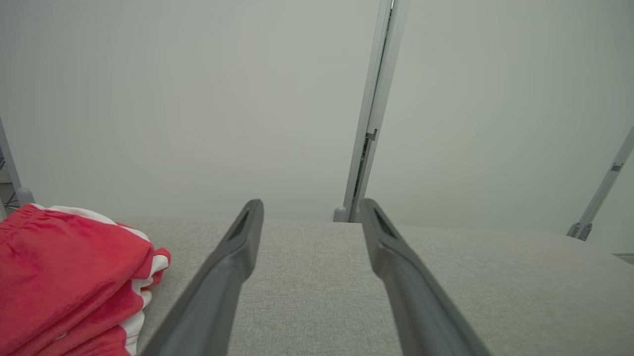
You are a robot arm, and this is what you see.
camera range to the garment at (64, 277) ... 16.0cm
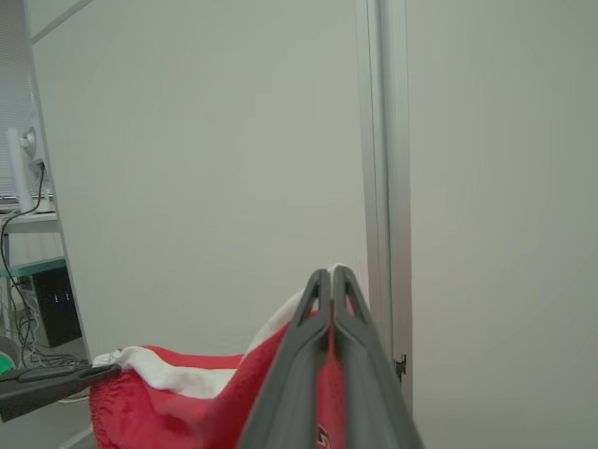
camera range to the pale wall at (209, 155) ... 63.7cm
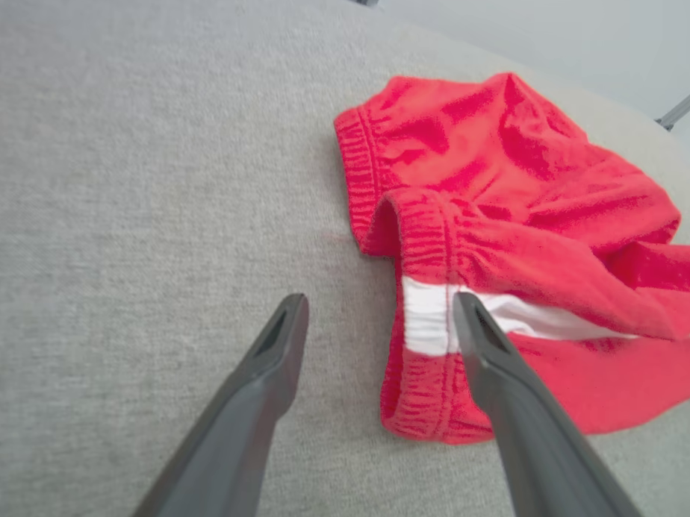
camera range to pixel (622, 15) ... 70.7cm
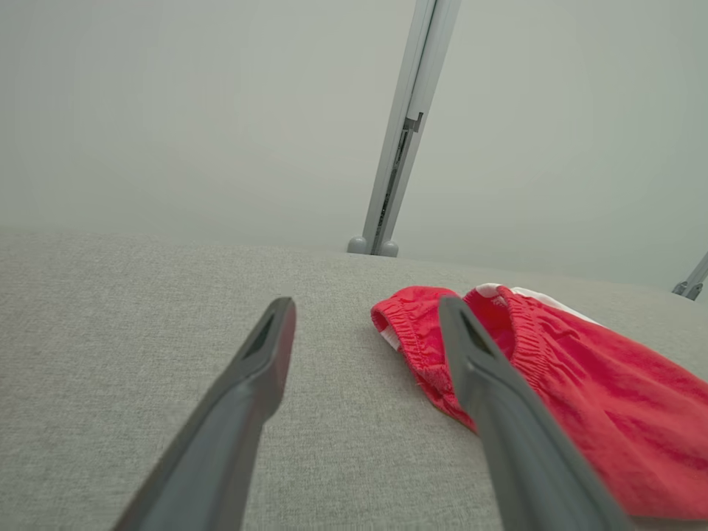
camera range to pixel (85, 271) ... 30.0cm
